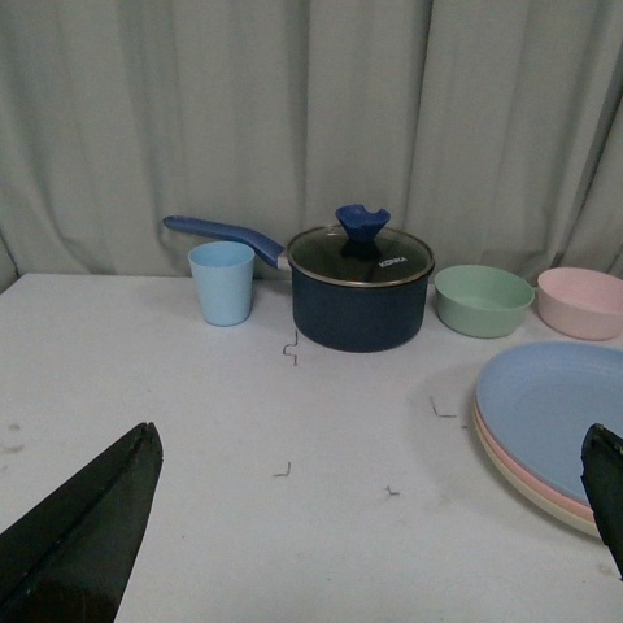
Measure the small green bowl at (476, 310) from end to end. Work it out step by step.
Physical size ~ 11.0 cm
Endpoints: (436, 301), (531, 301)
Size in pixels = 531 - 436 = 95 px
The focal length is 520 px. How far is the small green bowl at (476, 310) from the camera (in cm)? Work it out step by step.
Depth = focal length * physical size / size in pixels = 520 * 11.0 / 95 = 60.2 cm
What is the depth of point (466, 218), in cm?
65.0
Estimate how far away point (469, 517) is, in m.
0.40
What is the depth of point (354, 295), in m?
0.54
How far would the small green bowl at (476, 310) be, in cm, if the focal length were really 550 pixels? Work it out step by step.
Depth = focal length * physical size / size in pixels = 550 * 11.0 / 95 = 63.7 cm
